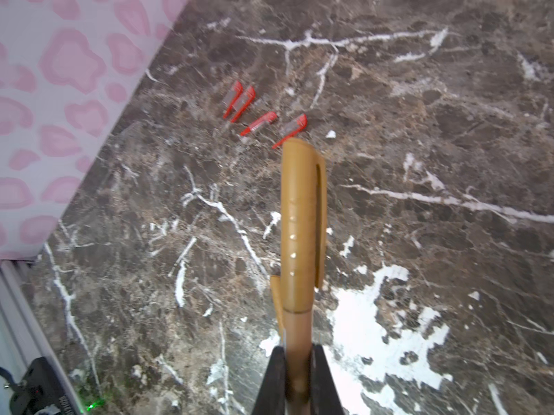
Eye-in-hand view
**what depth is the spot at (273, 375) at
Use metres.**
0.075 metres

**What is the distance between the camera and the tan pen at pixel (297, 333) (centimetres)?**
8.5 centimetres

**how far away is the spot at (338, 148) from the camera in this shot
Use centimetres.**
24.9 centimetres

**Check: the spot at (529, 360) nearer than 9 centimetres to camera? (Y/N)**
N

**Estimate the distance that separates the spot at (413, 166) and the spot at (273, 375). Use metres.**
0.210 metres

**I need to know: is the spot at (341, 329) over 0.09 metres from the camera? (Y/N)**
Y

